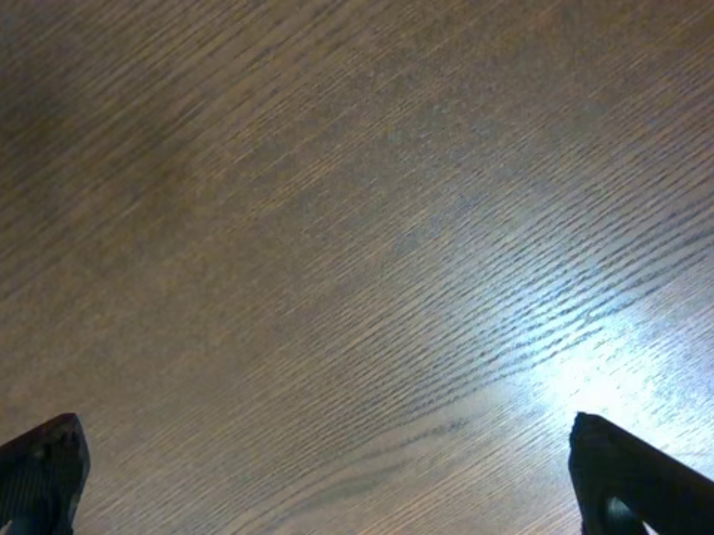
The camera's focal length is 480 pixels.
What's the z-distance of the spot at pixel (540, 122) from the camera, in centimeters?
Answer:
roughly 20.8 centimeters
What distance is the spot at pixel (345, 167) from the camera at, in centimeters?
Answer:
roughly 20.0 centimeters
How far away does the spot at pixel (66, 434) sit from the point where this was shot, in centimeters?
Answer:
roughly 8.6 centimeters
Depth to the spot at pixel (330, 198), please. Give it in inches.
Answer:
roughly 7.9 inches
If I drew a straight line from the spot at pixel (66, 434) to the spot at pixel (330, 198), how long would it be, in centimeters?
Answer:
roughly 13.7 centimeters
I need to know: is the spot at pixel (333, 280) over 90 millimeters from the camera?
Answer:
yes
